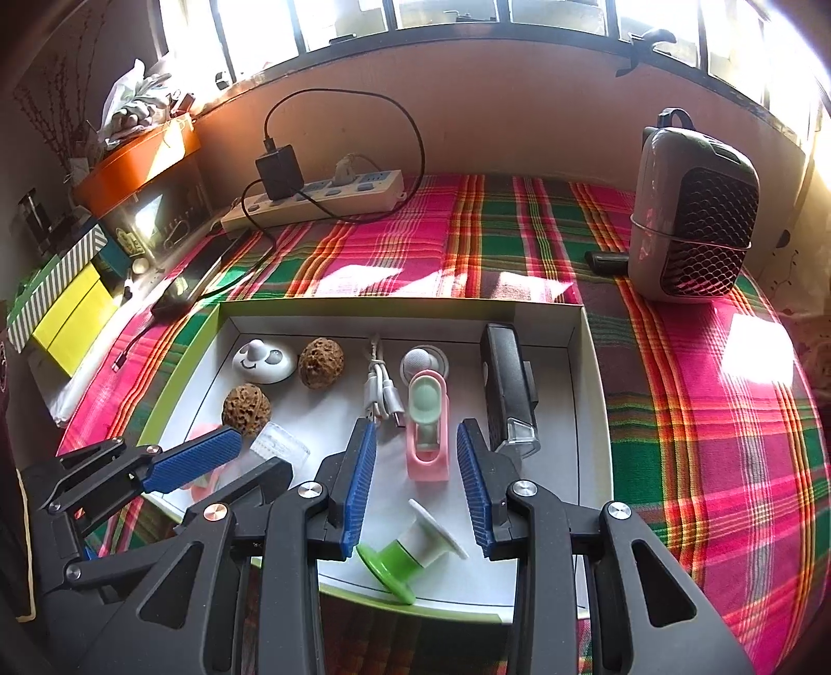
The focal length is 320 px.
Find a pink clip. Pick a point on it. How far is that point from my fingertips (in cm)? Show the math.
Where the fingertips would meet: at (416, 436), depth: about 12.9 cm
Pink clip: at (428, 462), depth: about 12.9 cm
Ahead = object depth - fingertip depth = 12.9 - 12.9 = 0.0 cm
Right of the fingertips: about 0.5 cm
Down from the fingertips: about 1.2 cm
Distance = sqrt(ahead^2 + right^2 + down^2) = sqrt(0.0^2 + 0.5^2 + 1.2^2) = 1.3 cm
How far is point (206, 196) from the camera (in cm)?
45.5
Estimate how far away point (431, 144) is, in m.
0.367
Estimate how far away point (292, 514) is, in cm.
6.6
